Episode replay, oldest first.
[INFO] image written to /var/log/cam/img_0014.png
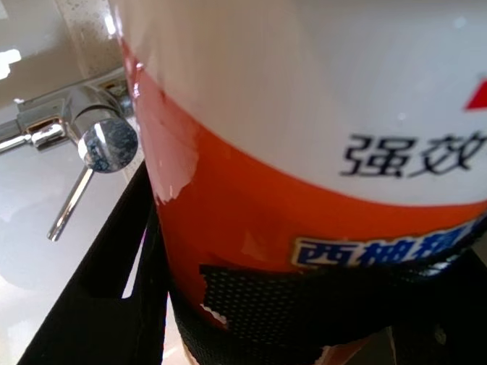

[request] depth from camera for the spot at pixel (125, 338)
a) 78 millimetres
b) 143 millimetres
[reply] a) 78 millimetres
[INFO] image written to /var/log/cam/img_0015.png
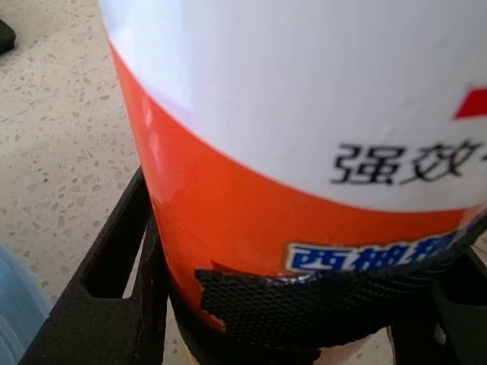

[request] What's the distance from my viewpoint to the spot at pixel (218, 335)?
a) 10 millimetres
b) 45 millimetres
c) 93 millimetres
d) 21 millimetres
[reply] c) 93 millimetres
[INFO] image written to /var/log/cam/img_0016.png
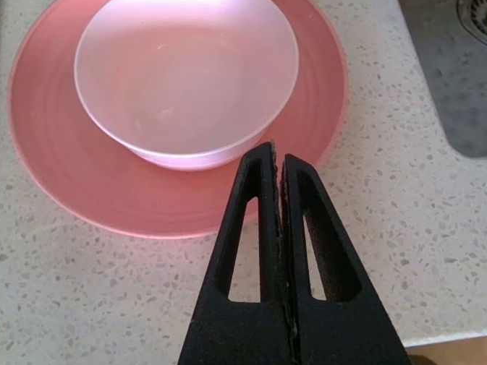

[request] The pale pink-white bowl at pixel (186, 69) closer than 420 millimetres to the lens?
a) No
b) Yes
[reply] b) Yes
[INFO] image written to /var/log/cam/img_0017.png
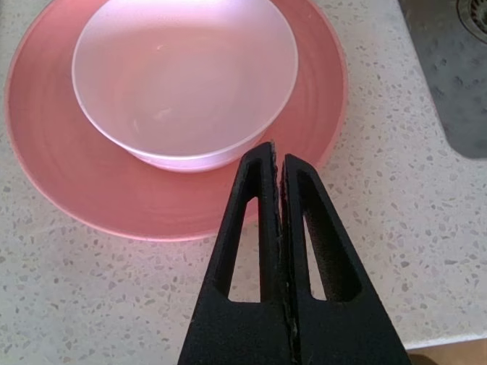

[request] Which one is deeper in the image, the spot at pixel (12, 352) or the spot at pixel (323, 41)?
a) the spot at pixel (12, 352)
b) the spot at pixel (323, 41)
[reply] b) the spot at pixel (323, 41)
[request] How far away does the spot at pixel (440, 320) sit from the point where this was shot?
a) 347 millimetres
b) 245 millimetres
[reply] b) 245 millimetres
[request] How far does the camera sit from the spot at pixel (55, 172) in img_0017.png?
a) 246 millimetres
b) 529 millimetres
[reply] a) 246 millimetres
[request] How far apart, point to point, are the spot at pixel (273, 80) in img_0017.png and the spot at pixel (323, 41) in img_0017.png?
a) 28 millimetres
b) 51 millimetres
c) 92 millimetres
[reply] b) 51 millimetres
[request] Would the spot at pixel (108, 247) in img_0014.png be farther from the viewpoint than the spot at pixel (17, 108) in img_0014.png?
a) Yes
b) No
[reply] b) No
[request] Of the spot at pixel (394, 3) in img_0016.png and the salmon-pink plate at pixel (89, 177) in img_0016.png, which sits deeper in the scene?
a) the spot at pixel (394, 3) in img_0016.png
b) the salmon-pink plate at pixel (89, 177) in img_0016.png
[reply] a) the spot at pixel (394, 3) in img_0016.png
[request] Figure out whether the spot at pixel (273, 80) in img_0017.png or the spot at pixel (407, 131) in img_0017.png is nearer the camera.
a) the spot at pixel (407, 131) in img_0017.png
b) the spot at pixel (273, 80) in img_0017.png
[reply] b) the spot at pixel (273, 80) in img_0017.png
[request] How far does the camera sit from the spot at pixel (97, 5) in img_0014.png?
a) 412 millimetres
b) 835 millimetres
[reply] a) 412 millimetres
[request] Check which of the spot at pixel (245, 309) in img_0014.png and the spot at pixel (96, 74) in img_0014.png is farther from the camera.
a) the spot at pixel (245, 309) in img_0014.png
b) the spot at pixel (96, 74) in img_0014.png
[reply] b) the spot at pixel (96, 74) in img_0014.png
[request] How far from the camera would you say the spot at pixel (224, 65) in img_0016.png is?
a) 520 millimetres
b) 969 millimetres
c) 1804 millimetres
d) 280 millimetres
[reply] d) 280 millimetres
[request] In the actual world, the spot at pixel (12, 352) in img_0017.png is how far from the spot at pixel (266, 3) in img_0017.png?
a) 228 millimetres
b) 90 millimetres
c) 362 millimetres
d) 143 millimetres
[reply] a) 228 millimetres
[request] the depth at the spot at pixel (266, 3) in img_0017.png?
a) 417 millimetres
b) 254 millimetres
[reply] b) 254 millimetres
